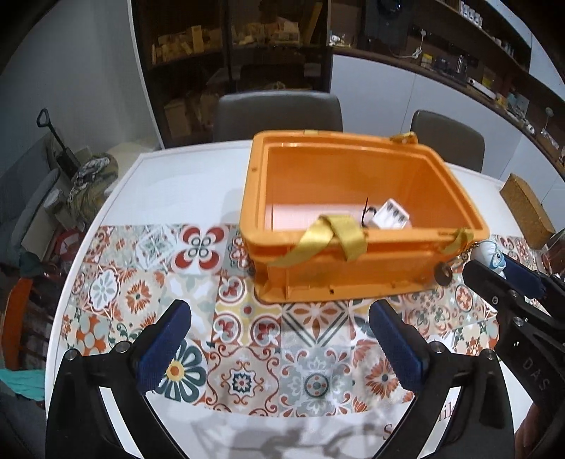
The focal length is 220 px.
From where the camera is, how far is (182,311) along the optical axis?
10.0 cm

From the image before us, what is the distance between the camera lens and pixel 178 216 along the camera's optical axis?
388mm

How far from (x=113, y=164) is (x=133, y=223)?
0.951m

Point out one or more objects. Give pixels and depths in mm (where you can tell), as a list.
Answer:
- white battery holder [390, 215]: 315 mm
- cork block [522, 208]
- small black clip [365, 211]
- open orange bin [356, 282]: 278 mm

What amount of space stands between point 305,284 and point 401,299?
156mm

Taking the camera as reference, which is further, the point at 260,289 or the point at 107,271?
the point at 107,271

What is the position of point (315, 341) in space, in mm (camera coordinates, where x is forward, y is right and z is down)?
(256, 46, 130)

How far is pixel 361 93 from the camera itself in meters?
0.727

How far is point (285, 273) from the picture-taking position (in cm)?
22.7

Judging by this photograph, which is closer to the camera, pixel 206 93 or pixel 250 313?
pixel 250 313

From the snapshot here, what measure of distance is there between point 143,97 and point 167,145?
494mm

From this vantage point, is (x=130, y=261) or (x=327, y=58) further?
(x=327, y=58)

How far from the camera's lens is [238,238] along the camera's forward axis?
35.4 centimetres

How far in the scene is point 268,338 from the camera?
0.261 meters

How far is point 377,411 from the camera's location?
0.191 meters

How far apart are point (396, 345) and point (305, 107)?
2.075 ft

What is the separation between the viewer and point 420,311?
0.269 metres

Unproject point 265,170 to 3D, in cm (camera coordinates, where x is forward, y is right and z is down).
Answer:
(24.9, -1.7, -8.3)
